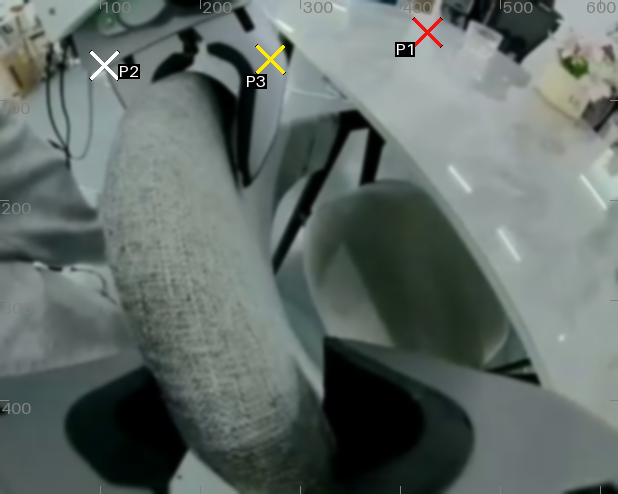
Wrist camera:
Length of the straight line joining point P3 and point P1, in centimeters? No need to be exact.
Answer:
58
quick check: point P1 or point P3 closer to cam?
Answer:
point P3
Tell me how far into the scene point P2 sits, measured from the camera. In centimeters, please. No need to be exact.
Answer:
9
